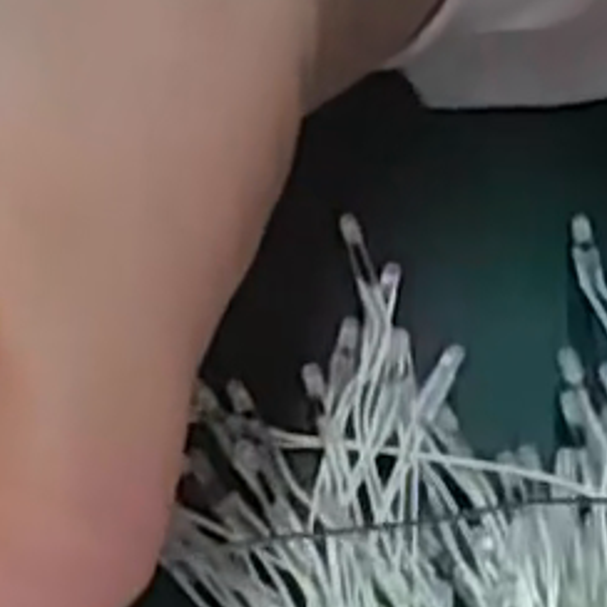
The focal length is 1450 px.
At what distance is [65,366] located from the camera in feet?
0.452

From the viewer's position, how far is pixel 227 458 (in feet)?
0.788

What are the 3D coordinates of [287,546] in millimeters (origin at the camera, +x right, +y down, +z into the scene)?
(-3, 38, 231)

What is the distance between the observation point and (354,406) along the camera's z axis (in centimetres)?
25.0

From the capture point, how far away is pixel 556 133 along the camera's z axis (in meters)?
0.292

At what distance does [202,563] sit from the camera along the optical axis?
23.0cm

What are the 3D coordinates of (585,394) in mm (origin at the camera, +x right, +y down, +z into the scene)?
(46, 15, 244)

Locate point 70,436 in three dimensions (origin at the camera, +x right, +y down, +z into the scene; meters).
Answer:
(-0.022, 0.012, 0.135)

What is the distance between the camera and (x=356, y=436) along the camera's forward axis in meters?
0.247

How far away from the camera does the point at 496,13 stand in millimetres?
253

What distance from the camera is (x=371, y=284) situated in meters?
0.261

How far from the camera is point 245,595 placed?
0.227m
